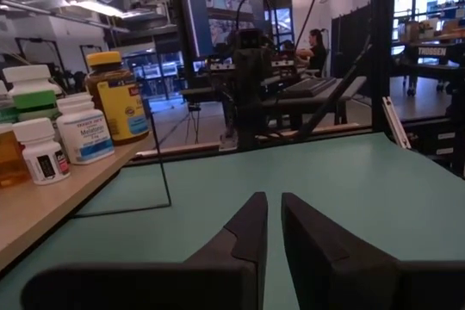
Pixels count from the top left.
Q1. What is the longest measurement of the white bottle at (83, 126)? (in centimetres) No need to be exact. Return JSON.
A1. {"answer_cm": 9}

